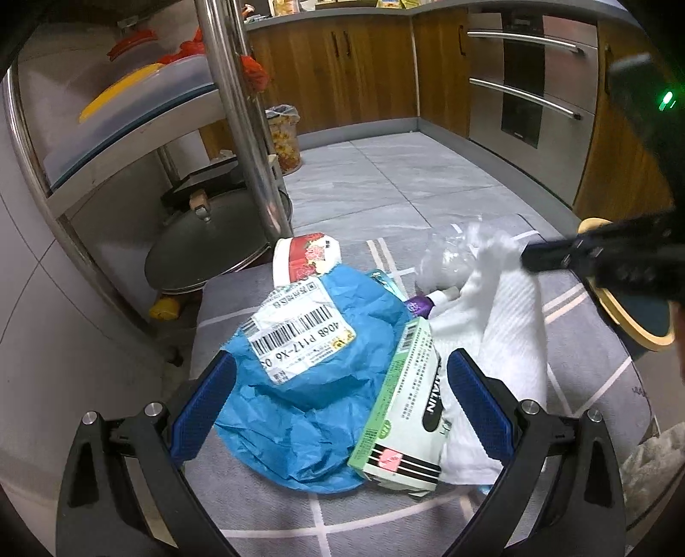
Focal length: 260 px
- camera depth of the red-and-white cup: 12.3 inches
- the crumpled blue mailer bag at (312, 385) z-depth: 7.1 inches
- the lined waste basket at (284, 137) distance to camera: 39.6 inches
